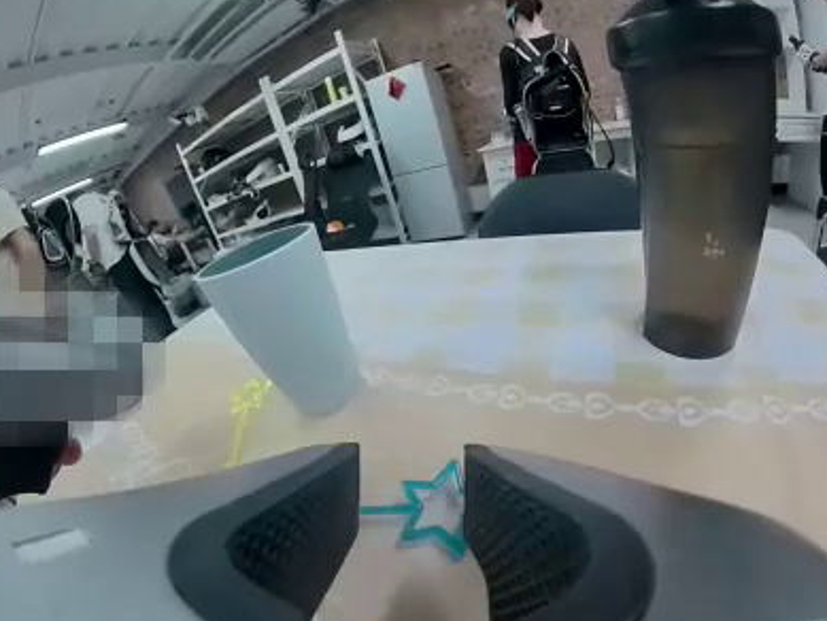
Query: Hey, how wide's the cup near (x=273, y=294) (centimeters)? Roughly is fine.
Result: About 6 centimeters.
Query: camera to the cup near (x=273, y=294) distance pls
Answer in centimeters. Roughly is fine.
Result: About 17 centimeters.
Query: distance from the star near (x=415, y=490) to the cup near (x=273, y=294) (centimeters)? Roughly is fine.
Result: About 13 centimeters.
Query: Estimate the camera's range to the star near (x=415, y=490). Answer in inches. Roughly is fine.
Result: About 6 inches.
